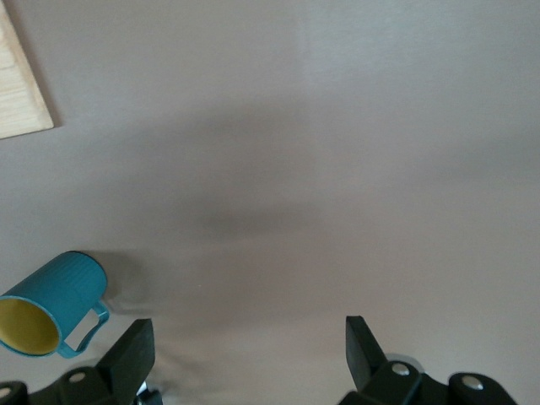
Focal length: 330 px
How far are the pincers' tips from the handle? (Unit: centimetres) The fingertips are 33.7cm from the handle.
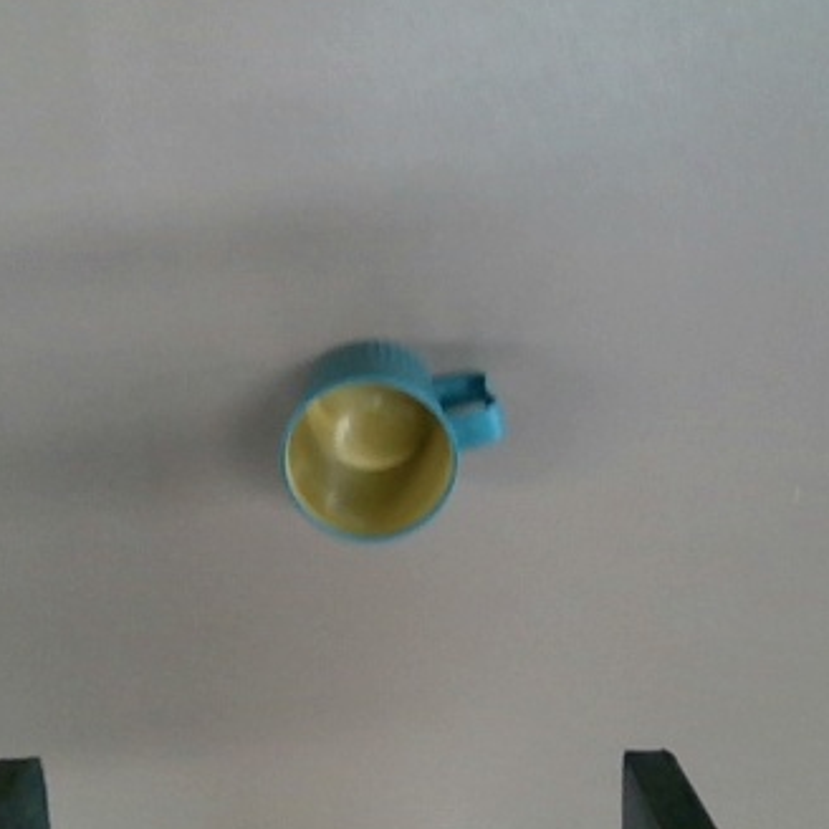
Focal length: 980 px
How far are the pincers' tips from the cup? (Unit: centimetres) The fingertips are 38.6cm from the cup.
